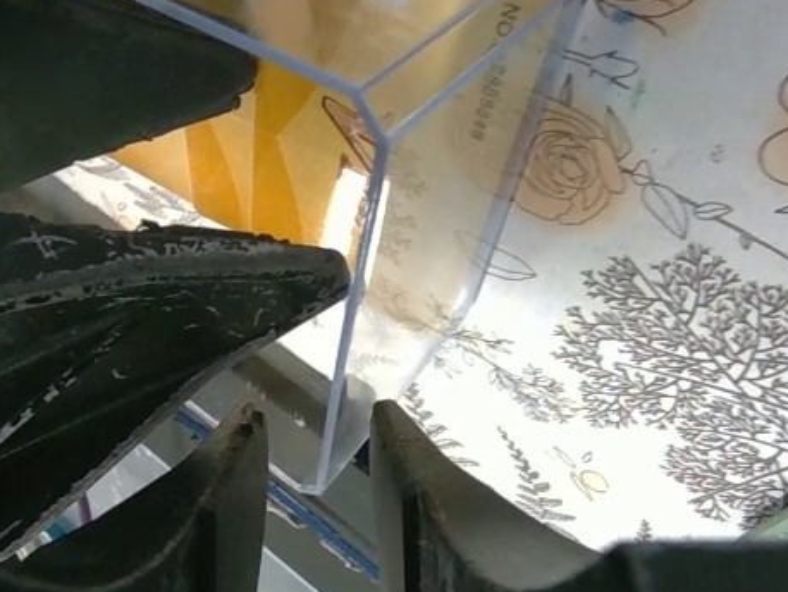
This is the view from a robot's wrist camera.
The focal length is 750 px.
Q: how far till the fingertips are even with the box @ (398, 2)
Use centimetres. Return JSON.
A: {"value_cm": 4.3}
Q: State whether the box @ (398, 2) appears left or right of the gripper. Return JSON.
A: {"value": "right"}
